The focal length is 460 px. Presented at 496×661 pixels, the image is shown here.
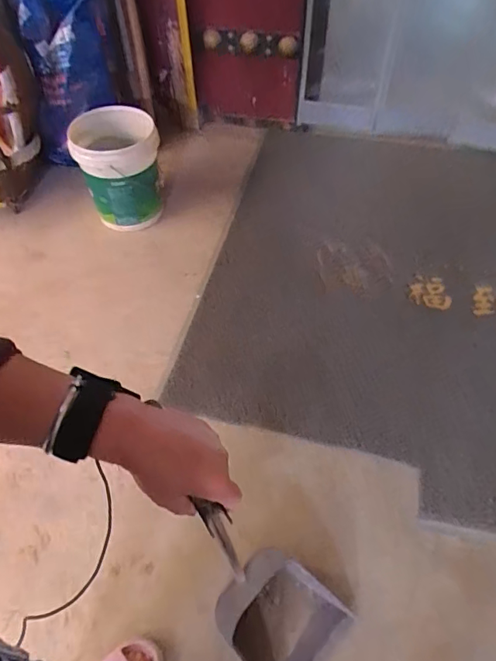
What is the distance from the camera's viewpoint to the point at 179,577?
1.060m

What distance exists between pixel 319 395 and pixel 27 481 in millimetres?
826

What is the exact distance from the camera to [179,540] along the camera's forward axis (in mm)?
1077

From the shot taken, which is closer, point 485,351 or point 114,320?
point 485,351

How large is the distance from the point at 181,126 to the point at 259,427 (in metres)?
1.751

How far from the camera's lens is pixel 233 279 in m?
1.641

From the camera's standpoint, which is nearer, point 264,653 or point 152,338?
point 264,653

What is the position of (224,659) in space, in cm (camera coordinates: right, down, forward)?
(-5.0, 71.1, 99.8)

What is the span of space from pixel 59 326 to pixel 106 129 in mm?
736

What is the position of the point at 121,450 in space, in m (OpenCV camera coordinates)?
(-0.104, 0.098, 0.378)

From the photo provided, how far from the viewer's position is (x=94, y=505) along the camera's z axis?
3.914 ft

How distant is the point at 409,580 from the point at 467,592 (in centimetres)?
12.8

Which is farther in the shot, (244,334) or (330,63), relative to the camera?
(330,63)

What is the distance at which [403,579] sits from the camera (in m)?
1.086

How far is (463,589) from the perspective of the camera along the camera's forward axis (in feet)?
3.490

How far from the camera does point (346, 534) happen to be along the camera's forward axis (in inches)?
44.93

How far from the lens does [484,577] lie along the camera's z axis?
3.533 feet

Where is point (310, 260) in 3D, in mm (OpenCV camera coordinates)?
(226, -255, 1672)

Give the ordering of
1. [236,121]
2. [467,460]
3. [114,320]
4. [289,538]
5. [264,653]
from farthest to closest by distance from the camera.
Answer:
[236,121]
[114,320]
[467,460]
[289,538]
[264,653]

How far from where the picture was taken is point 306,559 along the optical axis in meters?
1.102

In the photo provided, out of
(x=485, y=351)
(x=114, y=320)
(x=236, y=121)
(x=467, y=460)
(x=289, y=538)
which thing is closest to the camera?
(x=289, y=538)

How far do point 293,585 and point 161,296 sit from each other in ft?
3.228

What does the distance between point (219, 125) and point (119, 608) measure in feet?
6.591
